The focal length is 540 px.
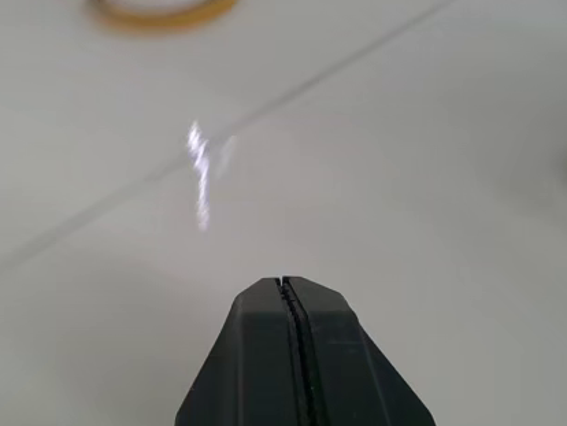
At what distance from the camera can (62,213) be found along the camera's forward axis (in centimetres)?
23.0

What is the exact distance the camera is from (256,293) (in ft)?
0.28

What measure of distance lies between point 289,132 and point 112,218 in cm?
9.8

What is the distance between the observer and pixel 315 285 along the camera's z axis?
3.45 inches

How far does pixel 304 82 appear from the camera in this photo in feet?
1.00

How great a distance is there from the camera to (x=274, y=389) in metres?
0.06

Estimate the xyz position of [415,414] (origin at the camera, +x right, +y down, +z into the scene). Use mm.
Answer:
(16, 24, 64)

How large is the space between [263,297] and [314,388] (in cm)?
2.1

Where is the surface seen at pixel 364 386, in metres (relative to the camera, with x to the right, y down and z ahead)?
(0.010, 0.021, 0.065)

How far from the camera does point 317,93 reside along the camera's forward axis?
300mm

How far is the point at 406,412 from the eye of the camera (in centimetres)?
6.4

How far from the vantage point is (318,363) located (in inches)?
2.62

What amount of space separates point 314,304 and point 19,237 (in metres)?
0.18

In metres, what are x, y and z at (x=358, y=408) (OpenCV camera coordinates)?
(0.009, 0.023, 0.062)

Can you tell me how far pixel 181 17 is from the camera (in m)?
0.36
